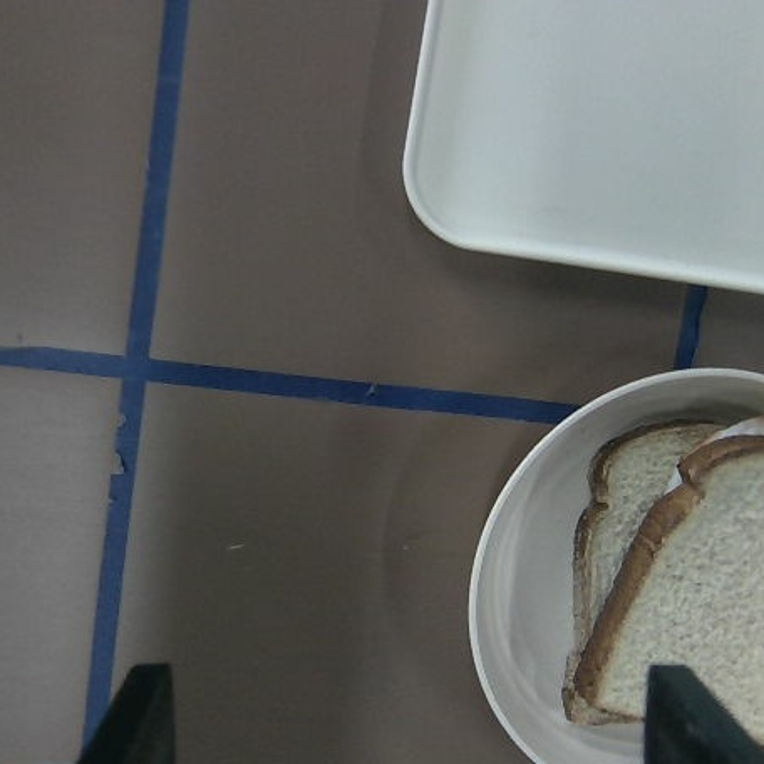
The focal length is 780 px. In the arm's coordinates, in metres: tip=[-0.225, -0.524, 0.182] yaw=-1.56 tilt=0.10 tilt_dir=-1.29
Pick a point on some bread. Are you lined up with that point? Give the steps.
Bread: at (743, 585)
Going straight down, the gripper lands at: (333, 500)
Gap right in the picture ≈ 0.169 m
Gap up in the picture ≈ -0.035 m
Picture right, in the arm's axes = (cos(yaw), sin(yaw)) = (cos(-1.56), sin(-1.56)) = (0.011, -1.000)
Picture up, in the arm's axes = (-sin(yaw), cos(yaw)) = (1.000, 0.011)
Move = gap right × picture right + gap up × picture up = 0.169 × (0.011, -1.000) + (-0.035) × (1.000, 0.011) = (-0.033, -0.169) m
New position = tip + move = (-0.225, -0.524) + (-0.033, -0.169) = (-0.258, -0.693) m
Distance to move = √((-0.033)² + (-0.169)²) = 0.172 m
Lined up (within 0.02 m)? 0.172 ≥ 0.02, so no
